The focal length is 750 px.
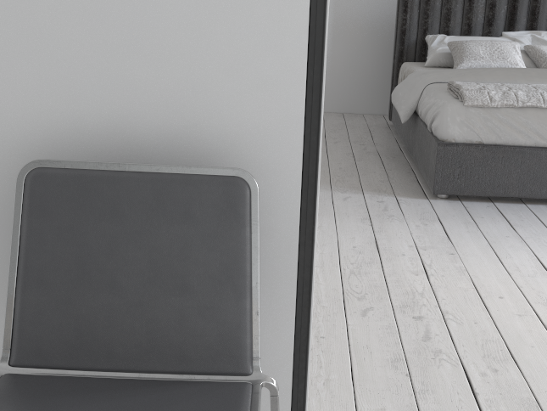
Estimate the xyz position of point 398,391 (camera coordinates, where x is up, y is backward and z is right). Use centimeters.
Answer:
(-53, -214, 36)

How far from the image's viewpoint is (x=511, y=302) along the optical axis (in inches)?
108

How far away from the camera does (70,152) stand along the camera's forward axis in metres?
1.44

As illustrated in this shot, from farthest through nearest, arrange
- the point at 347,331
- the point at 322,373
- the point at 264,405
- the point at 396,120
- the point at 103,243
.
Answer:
the point at 396,120 → the point at 347,331 → the point at 322,373 → the point at 264,405 → the point at 103,243

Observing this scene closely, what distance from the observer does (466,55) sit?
5067mm

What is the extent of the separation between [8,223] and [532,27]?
16.6 feet

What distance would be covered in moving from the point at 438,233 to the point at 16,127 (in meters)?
2.40

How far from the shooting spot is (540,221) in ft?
12.2

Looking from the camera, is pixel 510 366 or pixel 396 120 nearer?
pixel 510 366

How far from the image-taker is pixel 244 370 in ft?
4.39

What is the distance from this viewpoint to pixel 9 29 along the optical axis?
138 centimetres

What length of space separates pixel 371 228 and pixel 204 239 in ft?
7.41

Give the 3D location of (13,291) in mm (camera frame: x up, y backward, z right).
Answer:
(-150, -1352, -453)

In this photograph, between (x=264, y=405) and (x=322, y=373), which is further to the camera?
(x=322, y=373)

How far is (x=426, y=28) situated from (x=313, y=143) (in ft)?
14.3

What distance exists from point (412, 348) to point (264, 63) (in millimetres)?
1331

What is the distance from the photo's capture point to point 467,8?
18.5 ft

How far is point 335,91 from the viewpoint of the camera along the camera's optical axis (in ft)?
20.9

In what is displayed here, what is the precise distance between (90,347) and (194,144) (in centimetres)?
41

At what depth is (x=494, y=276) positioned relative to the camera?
9.81 feet

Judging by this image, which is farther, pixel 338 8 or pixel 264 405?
pixel 338 8

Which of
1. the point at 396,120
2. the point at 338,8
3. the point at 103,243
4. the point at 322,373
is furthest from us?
the point at 338,8

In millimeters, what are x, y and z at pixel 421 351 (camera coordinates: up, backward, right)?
(-465, -2373, 469)
